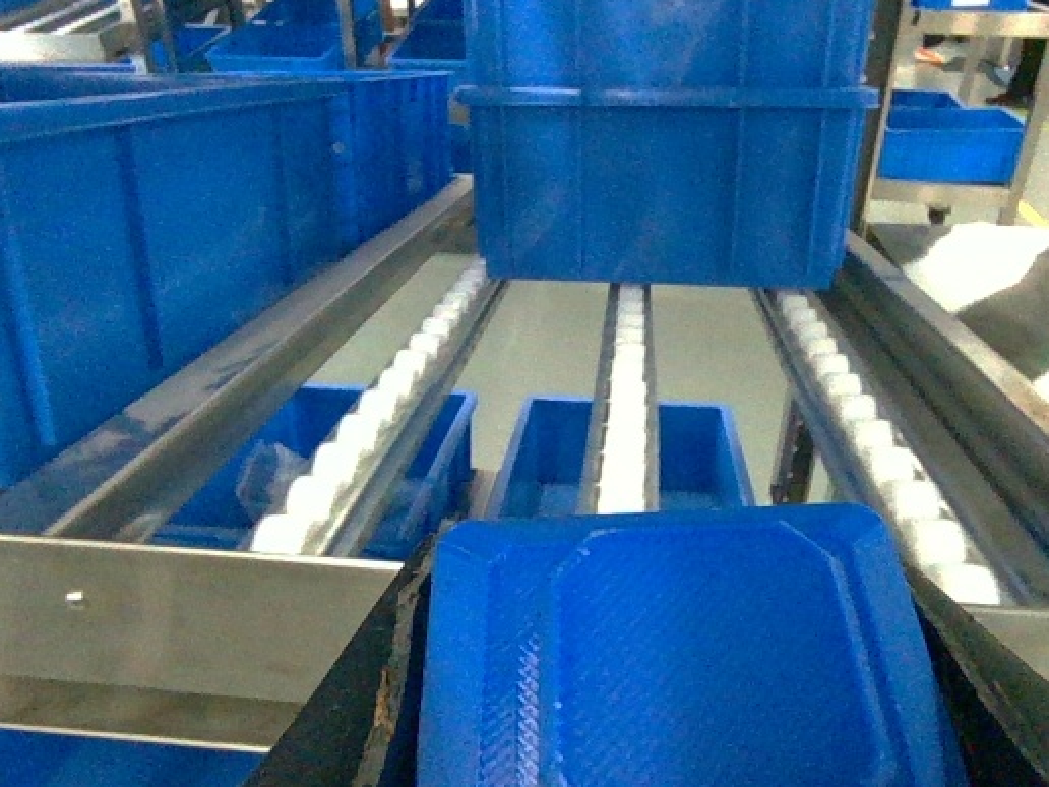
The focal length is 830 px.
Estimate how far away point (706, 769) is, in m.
0.063
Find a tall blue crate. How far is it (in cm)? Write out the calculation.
Position in the image: (665, 76)
Edge pixels: (462, 79), (860, 79)
Size in the image = 860 - 462 = 398 px
Real size ≈ 33.1 cm
Distance = focal length · real size / size in the image = 830 · 33.1 / 398 = 69.0 cm
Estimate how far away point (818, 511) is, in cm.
7.9
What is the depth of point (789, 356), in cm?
64.0
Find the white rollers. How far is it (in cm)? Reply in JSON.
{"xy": [625, 401], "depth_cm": 51.8}
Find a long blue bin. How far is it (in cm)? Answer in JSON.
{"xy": [127, 259], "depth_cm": 46.1}
